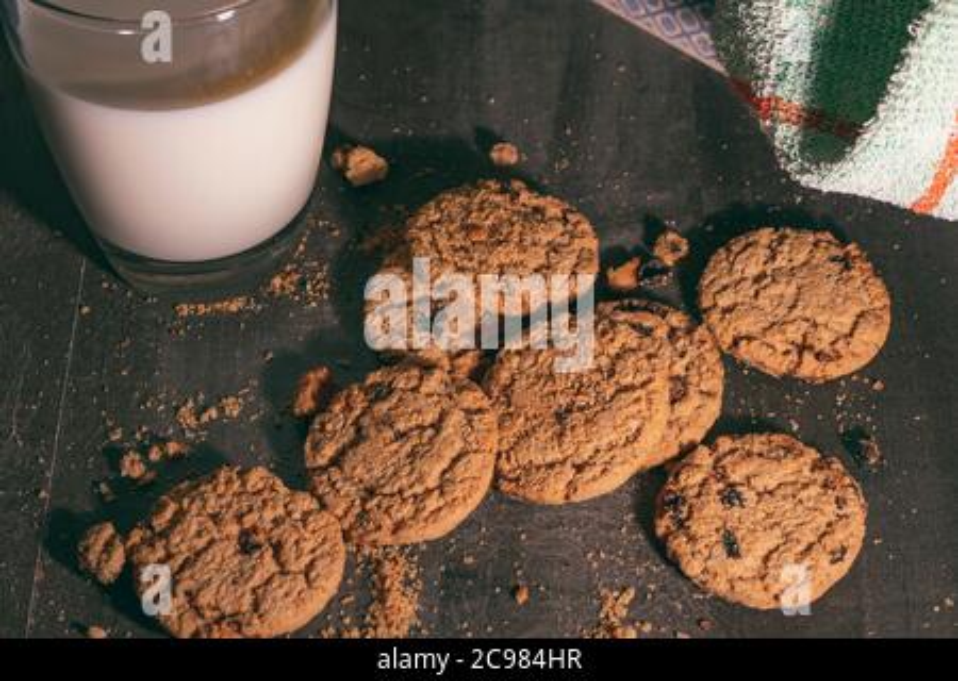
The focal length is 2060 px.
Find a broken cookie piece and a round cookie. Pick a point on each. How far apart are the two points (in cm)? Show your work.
Broken cookie piece: pixel (103, 554), depth ≈ 54.6 cm
Round cookie: pixel (239, 556), depth ≈ 54.2 cm
Difference in the image plane ≈ 3.6 cm
Depth difference = 54.6 - 54.2 = 0.4 cm
Distance = √(difference in the image plane² + depth difference²) = √(3.6² + 0.4²) = 3.6 cm
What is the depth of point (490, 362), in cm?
57.5
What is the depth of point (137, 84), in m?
0.508
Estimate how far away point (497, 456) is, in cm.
56.0
